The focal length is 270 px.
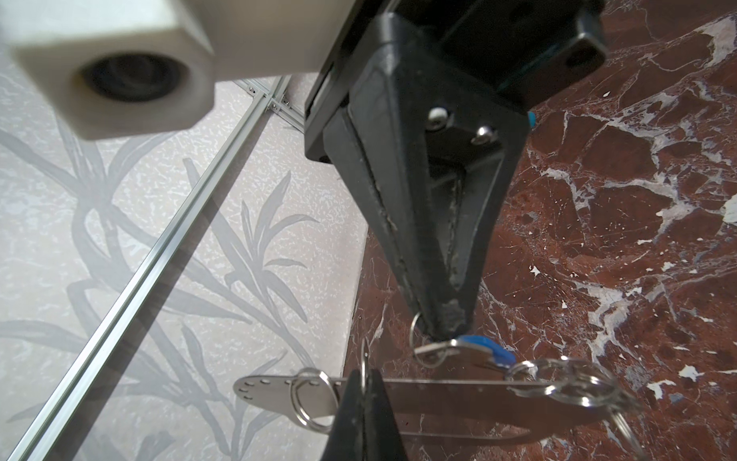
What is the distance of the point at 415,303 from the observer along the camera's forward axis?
0.089m

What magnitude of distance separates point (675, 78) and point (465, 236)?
1.318 feet

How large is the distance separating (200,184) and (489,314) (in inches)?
21.47

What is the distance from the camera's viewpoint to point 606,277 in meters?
0.272

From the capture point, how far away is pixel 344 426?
0.223 ft

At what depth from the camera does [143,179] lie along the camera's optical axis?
49.5cm

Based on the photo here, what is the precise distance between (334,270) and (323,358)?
0.627ft

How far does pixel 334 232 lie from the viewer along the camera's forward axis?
72.4 centimetres

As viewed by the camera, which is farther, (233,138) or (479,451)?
(233,138)

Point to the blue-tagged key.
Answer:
(486,348)

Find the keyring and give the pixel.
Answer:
[297, 403]

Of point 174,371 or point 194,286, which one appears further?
point 194,286

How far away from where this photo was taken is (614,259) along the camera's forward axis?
0.895ft

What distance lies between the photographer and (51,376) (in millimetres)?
350

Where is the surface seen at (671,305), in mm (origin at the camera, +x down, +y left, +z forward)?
(59, -255, 228)

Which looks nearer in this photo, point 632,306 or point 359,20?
point 359,20

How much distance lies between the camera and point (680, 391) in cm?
20.5

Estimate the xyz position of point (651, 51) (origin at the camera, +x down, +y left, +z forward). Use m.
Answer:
(-0.208, -0.352, 0.336)

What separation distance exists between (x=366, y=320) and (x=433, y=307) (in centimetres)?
50.6
